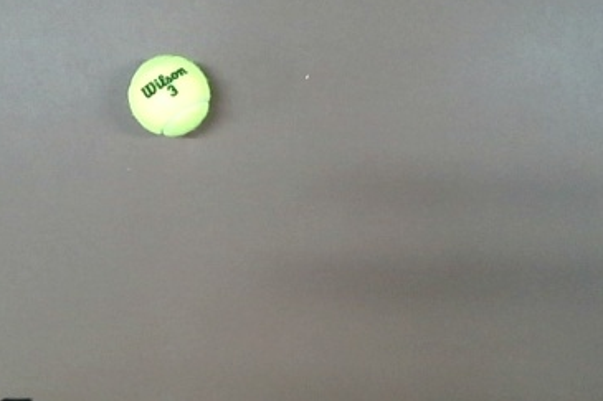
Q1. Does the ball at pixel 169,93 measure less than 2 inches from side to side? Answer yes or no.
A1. no

